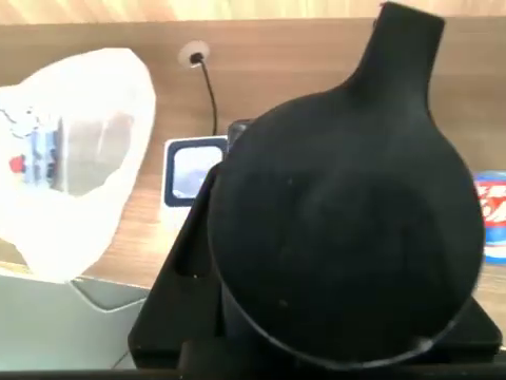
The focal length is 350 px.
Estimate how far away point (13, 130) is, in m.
0.531
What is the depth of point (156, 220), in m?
0.502
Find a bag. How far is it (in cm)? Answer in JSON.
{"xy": [64, 125], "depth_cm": 59.1}
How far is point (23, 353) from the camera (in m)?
1.184
